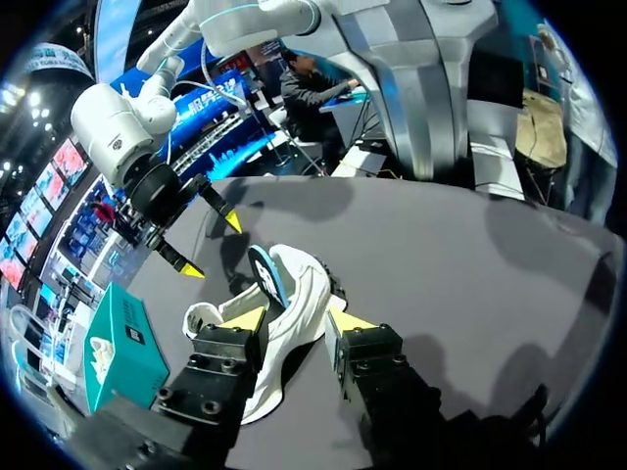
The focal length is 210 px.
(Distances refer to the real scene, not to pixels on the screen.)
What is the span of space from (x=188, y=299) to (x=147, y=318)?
21.9 cm

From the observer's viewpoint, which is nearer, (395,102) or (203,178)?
(203,178)

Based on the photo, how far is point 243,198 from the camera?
63.3 centimetres

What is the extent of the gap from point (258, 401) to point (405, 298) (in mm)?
247

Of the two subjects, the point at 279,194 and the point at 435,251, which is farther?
the point at 279,194

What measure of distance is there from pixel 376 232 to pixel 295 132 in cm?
150.5

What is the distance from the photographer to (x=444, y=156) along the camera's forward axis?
1.818ft

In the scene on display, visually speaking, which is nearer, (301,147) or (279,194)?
(279,194)

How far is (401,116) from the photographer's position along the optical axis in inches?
20.61

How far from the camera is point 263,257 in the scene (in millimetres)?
203

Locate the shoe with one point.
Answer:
[294, 293]

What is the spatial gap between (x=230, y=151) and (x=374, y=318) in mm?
2571

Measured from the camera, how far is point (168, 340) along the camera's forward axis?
1.219ft

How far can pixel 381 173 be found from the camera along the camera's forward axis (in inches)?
31.18

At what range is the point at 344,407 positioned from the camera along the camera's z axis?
0.607 feet

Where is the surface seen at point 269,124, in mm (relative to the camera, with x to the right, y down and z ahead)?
(-485, -1435, 2416)

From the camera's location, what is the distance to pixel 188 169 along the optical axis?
2.041 metres

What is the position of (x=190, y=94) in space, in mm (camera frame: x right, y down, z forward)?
(-1325, -1595, 1680)
